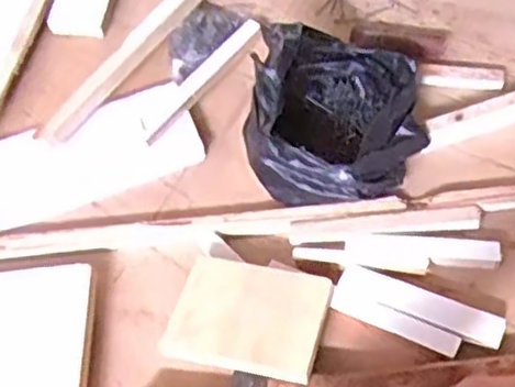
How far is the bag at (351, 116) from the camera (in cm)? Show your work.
Edges: (243, 130), (427, 131)
True span ≈ 18.3 cm
Span in pixels = √((427 − 243)² + (131 − 130)²) = 184 px
Focal length ≈ 730 px
Depth = focal length × true span ÷ span in pixels = 730 × 18.3 ÷ 184 = 72.6 cm
